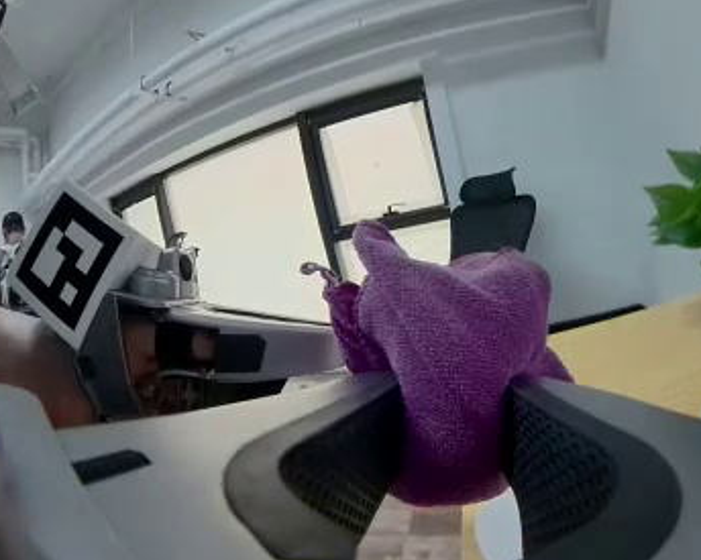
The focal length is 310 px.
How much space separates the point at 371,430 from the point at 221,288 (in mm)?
3036

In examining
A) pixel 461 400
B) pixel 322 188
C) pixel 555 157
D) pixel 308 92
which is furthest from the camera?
pixel 322 188

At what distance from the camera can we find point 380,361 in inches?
4.07

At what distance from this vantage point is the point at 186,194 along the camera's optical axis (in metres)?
2.847

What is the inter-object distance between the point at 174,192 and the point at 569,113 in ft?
10.969

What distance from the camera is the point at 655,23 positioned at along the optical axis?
528mm

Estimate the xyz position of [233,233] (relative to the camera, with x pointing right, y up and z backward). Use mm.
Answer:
(-1001, 372, -2688)

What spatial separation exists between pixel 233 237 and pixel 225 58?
147.1cm

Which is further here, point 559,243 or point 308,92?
point 308,92

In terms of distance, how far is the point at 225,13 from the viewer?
5.534 ft

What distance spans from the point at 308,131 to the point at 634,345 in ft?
7.388

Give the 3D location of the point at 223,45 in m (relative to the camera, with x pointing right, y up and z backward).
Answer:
(-0.748, 1.149, -1.370)

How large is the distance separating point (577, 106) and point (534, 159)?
405mm

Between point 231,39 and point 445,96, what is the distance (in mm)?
1178

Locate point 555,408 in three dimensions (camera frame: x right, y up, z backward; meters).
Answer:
(0.047, -0.034, -0.063)

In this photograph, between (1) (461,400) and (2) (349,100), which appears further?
(2) (349,100)

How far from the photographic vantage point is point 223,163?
257.5 centimetres

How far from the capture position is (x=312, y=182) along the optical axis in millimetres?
2220

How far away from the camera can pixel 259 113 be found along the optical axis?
2000 mm

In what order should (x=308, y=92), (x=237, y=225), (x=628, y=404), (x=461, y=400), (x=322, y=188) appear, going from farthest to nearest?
1. (x=237, y=225)
2. (x=322, y=188)
3. (x=308, y=92)
4. (x=461, y=400)
5. (x=628, y=404)

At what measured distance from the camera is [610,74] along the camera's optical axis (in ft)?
3.314

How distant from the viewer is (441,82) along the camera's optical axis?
1442mm

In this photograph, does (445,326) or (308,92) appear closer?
(445,326)
